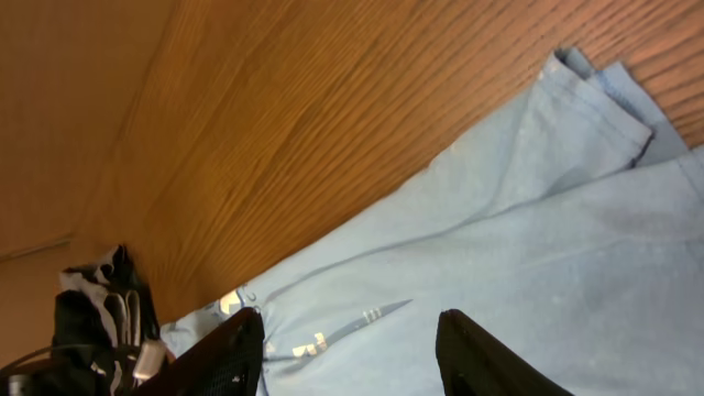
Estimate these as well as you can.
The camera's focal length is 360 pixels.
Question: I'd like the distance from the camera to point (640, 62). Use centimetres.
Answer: I'd estimate 19 centimetres.

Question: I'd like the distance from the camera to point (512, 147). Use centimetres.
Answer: I'd estimate 23 centimetres.

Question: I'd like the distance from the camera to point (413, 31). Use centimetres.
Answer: I'd estimate 27 centimetres.

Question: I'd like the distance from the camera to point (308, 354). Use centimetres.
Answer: I'd estimate 40 centimetres.

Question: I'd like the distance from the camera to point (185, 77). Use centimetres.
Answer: I'd estimate 48 centimetres.

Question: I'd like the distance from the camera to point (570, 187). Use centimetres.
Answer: I'd estimate 22 centimetres.

